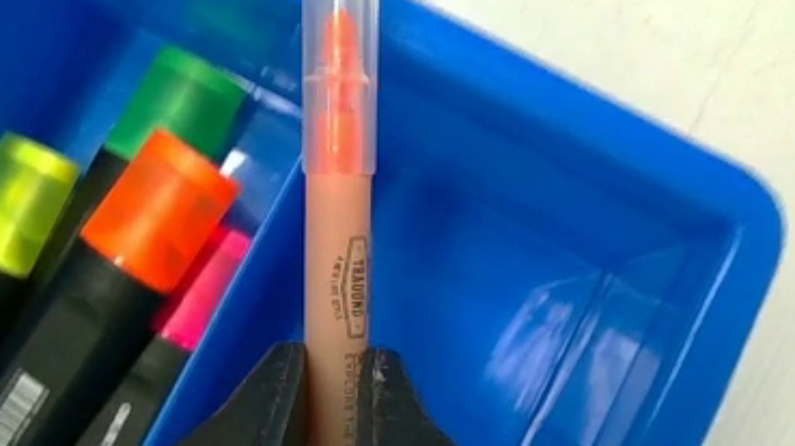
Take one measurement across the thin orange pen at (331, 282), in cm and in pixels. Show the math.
True size ≈ 1.1 cm
Endpoints: (307, 282), (369, 282)
Size in pixels = 369 − 307 = 62 px
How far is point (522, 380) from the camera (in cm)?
23.3
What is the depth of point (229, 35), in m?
0.205
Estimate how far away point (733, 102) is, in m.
0.246
